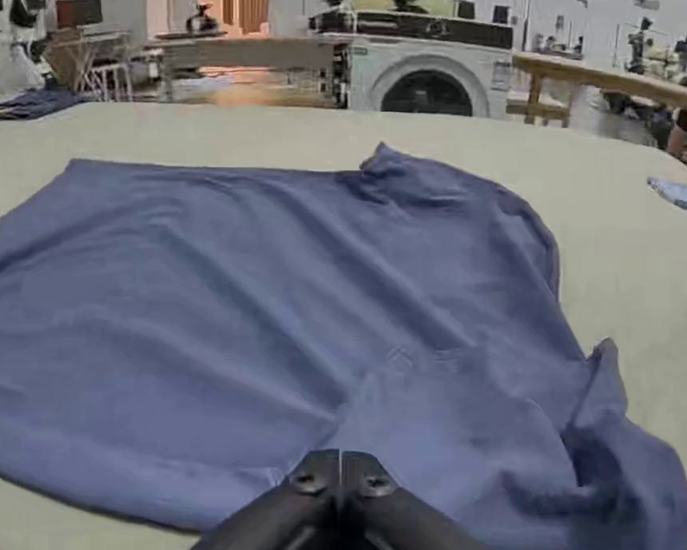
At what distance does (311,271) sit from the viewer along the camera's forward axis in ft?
1.260

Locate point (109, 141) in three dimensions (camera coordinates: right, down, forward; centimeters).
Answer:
(-44.8, -25.1, 76.9)

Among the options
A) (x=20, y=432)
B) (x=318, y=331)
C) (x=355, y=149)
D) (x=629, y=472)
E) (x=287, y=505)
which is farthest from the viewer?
(x=355, y=149)

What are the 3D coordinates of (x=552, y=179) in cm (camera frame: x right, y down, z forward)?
(34.7, -15.6, 69.3)

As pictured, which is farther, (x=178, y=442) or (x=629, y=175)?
(x=629, y=175)

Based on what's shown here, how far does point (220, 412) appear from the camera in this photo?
25.1cm

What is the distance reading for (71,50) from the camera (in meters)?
3.783

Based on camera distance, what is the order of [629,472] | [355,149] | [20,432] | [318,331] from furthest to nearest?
[355,149] > [318,331] > [20,432] > [629,472]

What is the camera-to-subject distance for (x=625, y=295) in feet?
1.260

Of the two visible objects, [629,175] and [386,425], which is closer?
[386,425]

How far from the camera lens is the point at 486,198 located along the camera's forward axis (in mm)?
510

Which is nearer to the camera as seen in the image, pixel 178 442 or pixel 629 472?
pixel 629 472

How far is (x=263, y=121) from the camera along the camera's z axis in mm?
956

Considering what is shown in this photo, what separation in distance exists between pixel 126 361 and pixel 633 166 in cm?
100.7

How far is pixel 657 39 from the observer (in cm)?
482.0

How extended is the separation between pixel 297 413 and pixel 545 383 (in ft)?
0.508

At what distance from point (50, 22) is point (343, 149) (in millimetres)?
5626

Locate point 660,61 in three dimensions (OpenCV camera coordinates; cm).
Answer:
(448.8, -294.7, 492.3)

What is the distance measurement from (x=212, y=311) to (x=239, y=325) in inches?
1.09

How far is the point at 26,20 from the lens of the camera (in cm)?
282.0

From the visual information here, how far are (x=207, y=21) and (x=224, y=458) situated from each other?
159.04 inches

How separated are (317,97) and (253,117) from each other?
1.178 m

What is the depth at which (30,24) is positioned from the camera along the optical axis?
9.437ft
